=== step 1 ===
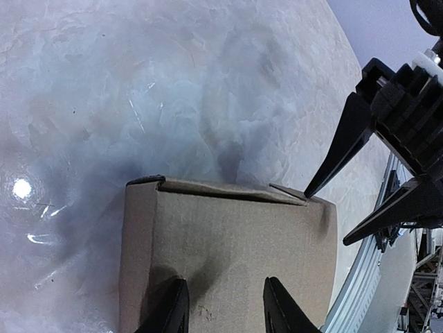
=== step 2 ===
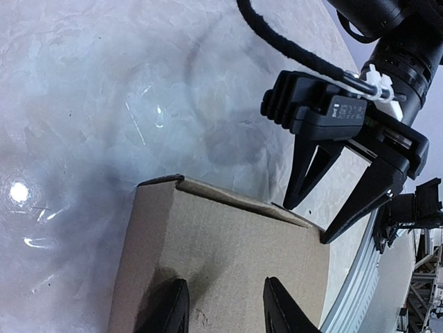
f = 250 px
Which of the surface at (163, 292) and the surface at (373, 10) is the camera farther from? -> surface at (373, 10)
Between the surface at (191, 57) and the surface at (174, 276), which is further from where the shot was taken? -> surface at (191, 57)
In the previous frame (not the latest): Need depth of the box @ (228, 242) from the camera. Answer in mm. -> 110
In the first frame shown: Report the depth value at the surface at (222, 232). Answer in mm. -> 108
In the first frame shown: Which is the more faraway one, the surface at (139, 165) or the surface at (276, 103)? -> surface at (276, 103)
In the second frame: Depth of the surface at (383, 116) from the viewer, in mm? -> 134
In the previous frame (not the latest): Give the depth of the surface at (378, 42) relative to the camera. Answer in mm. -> 419
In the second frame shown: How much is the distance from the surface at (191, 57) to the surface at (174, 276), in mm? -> 164
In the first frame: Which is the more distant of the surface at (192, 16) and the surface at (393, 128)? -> surface at (192, 16)
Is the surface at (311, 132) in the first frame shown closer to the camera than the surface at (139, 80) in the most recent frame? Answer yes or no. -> No
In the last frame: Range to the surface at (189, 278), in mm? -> 97
